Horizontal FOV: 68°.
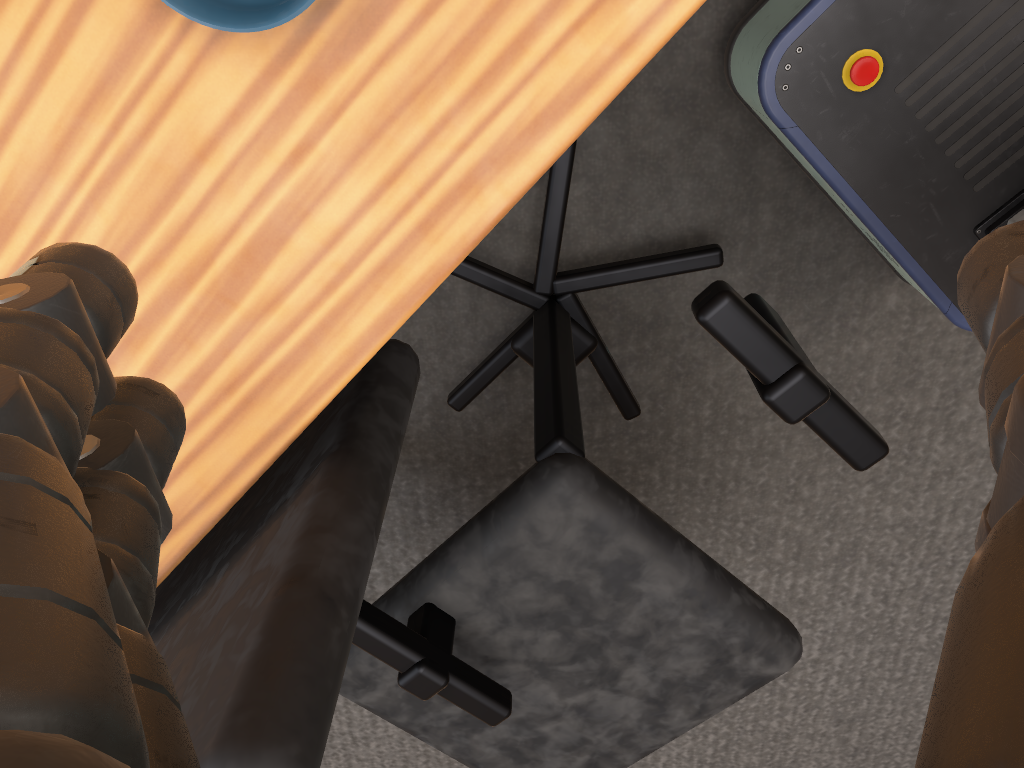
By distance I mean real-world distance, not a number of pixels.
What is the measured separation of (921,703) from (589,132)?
162.0 cm

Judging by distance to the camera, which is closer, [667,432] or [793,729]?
[667,432]

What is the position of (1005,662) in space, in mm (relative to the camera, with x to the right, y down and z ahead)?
(40, 23, 62)

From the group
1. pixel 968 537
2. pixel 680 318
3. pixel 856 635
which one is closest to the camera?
pixel 680 318

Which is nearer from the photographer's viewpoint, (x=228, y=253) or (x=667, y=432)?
(x=228, y=253)

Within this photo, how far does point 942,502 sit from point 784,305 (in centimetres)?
59.2

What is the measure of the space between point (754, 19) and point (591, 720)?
0.990 metres

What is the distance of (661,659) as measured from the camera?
3.291 ft

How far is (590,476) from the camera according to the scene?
2.908ft

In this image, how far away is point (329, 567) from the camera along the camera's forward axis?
49.1 cm

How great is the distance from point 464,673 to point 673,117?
2.857 feet

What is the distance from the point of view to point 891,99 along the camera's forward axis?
36.30 inches

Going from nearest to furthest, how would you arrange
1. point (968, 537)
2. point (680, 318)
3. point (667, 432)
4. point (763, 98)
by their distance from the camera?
1. point (763, 98)
2. point (680, 318)
3. point (667, 432)
4. point (968, 537)

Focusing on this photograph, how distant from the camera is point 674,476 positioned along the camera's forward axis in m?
1.533

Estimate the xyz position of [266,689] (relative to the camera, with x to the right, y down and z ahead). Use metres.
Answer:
(-0.132, 0.164, 0.407)

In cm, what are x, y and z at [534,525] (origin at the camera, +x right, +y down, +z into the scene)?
(2.7, 16.7, 89.4)

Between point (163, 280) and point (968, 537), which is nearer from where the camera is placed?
point (163, 280)

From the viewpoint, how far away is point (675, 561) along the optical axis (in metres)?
0.929

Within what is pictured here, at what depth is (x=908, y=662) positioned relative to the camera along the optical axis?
1.791 meters

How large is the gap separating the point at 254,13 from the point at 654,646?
86.2cm

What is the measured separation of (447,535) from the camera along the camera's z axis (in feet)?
5.324

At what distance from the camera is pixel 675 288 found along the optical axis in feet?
4.361

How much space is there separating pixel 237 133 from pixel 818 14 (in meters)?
0.722
